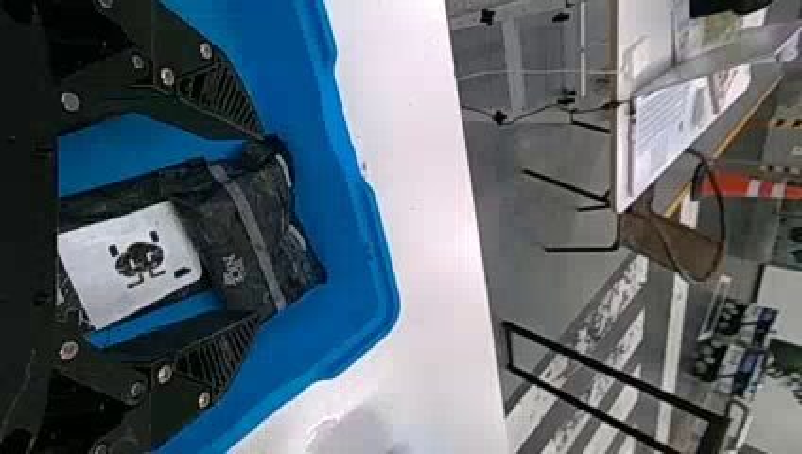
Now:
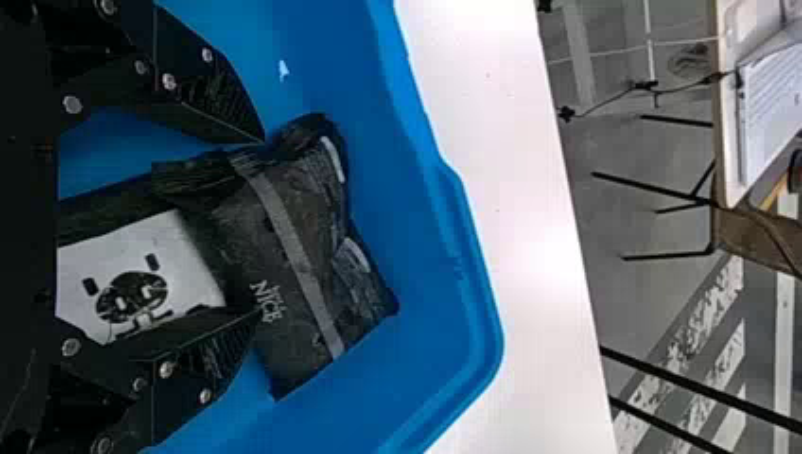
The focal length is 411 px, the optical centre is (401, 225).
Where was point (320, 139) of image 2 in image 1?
[275, 156]
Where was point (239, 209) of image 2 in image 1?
[218, 205]
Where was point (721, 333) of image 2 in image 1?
[624, 320]
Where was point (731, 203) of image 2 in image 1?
[620, 208]
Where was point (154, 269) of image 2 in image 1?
[155, 241]
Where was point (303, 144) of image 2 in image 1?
[263, 159]
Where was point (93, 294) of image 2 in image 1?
[114, 256]
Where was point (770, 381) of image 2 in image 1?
[661, 362]
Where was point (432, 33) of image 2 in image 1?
[367, 71]
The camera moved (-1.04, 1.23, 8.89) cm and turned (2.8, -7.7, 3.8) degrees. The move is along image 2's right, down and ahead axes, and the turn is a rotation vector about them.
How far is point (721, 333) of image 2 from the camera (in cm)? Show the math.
In image 1: (624, 320)
Lens distortion: small
Corrected for the turn = (624, 320) rotated by (-2.8, 7.7, -3.8) degrees = (712, 333)
Parallax in x = 712 - 721 = -9 px, too small to triangulate
Depth ≈ 312.9 cm
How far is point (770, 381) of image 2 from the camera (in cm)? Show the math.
In image 1: (661, 362)
Lens distortion: small
Corrected for the turn = (661, 362) rotated by (-2.8, 7.7, -3.8) degrees = (763, 379)
Parallax in x = 763 - 770 = -7 px, too small to triangulate
Depth ≈ 424.8 cm
